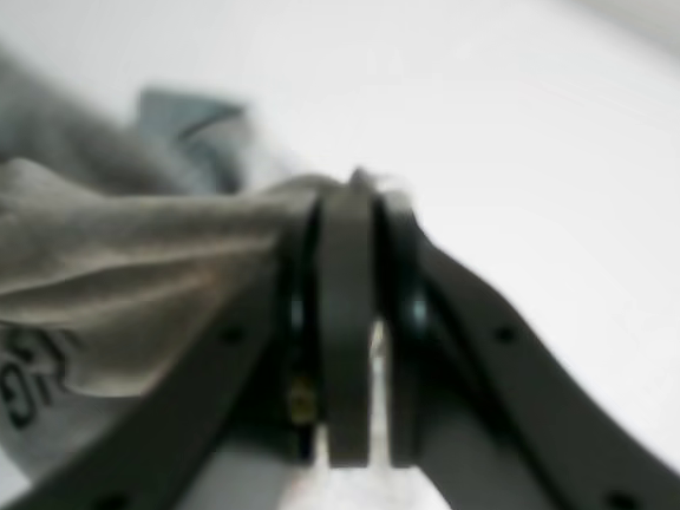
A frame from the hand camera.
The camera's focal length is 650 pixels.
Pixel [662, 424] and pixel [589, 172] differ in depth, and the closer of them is pixel [662, 424].
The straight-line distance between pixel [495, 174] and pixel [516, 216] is 4 cm.
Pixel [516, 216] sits 47 cm from the camera.
